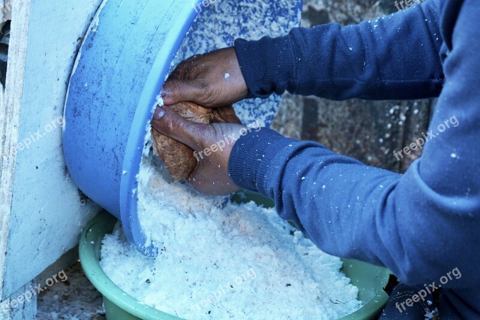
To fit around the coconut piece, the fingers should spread 0.104 metres.
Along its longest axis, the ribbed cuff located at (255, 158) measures 0.087 metres.
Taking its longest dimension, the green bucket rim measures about 0.415 metres.
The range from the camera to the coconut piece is 1.208 metres.
